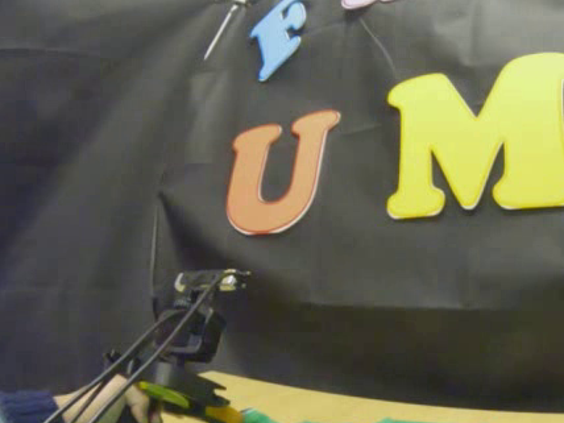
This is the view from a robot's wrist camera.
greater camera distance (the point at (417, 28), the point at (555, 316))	the point at (417, 28)
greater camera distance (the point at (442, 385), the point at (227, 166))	the point at (227, 166)
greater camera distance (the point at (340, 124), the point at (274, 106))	the point at (274, 106)
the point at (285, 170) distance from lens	37 in
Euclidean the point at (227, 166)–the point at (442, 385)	31 in
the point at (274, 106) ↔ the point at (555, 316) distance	34 in
